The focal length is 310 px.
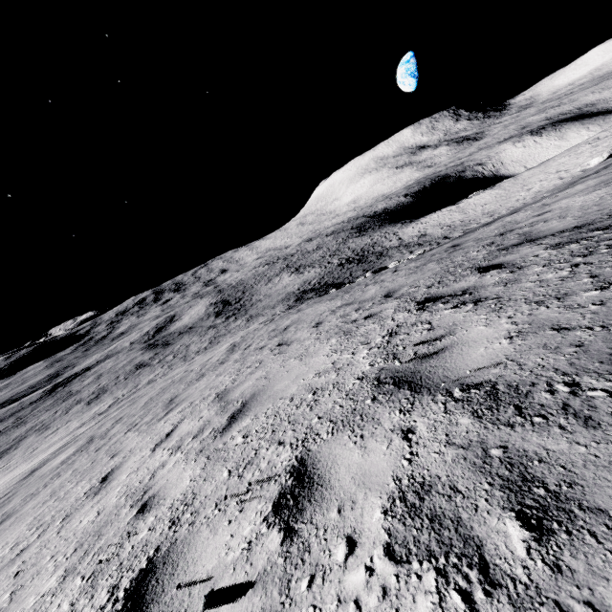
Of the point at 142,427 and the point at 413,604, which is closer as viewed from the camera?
the point at 413,604

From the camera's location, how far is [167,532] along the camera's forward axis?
2244 millimetres

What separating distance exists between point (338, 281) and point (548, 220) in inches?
1368

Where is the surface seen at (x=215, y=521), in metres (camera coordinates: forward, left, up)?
(2.04, 0.60, -1.43)

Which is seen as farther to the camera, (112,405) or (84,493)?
(112,405)

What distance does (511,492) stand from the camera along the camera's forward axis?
3.77 feet

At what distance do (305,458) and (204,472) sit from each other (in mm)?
1310

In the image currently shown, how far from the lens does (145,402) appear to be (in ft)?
39.7

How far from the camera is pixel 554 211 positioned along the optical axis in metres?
6.57

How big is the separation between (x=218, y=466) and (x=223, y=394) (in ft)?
10.0

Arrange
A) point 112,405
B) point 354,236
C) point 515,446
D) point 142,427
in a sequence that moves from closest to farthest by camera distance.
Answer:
point 515,446 < point 142,427 < point 112,405 < point 354,236

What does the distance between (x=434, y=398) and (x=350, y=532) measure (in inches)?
38.3

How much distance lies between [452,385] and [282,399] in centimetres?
216

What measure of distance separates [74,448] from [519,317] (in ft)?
46.8

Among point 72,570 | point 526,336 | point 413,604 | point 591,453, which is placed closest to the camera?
point 413,604

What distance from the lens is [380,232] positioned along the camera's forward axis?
67.6m

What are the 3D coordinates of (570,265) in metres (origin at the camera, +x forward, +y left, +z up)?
(3.02, -2.61, 0.40)

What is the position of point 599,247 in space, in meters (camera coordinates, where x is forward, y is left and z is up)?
(3.12, -2.99, 0.60)

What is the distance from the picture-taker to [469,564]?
3.30 ft

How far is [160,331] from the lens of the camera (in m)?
76.2

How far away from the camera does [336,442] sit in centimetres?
214

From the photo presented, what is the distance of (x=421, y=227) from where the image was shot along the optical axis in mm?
53250

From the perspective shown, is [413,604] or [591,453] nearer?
[413,604]
